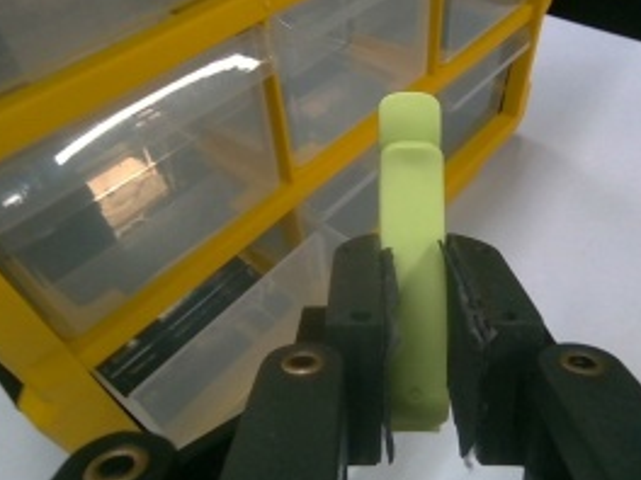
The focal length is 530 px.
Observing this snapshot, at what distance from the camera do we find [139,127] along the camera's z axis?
17.7 cm

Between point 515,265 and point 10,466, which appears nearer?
point 10,466

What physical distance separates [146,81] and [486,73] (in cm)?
25.2

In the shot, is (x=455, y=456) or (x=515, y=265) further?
(x=515, y=265)

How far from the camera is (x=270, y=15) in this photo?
0.197 meters

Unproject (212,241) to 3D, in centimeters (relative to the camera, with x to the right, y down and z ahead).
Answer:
(-4.7, 0.1, 23.9)

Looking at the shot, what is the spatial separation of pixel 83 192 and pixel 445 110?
0.228 meters

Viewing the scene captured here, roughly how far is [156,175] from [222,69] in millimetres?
46

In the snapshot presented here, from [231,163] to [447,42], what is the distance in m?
0.165

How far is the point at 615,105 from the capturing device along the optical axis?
0.469m

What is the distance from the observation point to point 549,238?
373 millimetres

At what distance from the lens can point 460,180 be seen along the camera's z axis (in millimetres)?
395

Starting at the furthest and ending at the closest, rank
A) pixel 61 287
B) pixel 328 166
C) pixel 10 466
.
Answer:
pixel 10 466 → pixel 328 166 → pixel 61 287

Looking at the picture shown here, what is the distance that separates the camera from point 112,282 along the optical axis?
209 mm

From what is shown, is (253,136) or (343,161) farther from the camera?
(343,161)

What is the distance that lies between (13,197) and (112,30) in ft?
0.190

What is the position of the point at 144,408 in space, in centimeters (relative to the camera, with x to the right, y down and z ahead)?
(-7.2, 7.0, 22.2)

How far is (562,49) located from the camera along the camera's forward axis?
53.3cm

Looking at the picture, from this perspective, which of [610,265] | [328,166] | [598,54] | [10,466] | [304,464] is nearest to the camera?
[304,464]

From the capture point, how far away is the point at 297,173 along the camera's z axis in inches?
10.29

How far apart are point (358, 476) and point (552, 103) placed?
377 mm

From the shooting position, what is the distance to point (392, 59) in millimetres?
279

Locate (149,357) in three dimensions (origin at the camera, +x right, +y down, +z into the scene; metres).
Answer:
(-0.075, 0.052, 0.239)
